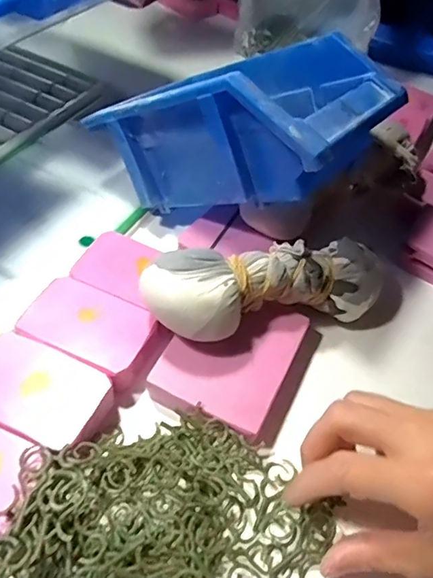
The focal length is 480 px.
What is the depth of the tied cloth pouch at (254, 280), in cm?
29.2
